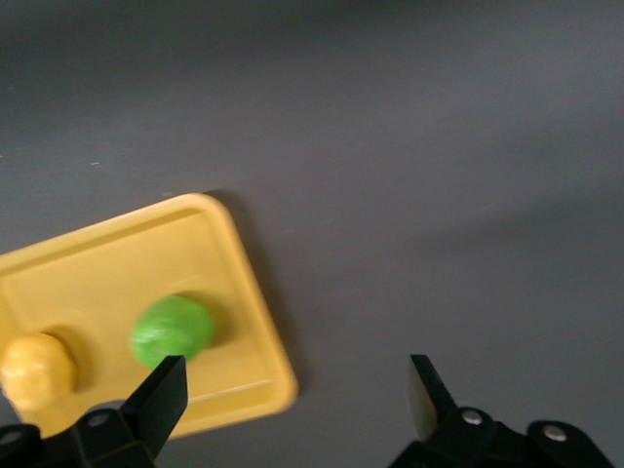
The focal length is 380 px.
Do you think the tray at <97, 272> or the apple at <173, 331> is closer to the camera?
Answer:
The apple.
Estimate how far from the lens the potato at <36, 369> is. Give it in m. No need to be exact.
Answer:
0.39m.
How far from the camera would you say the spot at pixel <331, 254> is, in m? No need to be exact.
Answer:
0.40m.
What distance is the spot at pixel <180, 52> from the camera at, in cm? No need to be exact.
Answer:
36cm.
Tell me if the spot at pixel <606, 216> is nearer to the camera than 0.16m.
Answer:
No.
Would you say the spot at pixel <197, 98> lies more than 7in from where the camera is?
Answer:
Yes.
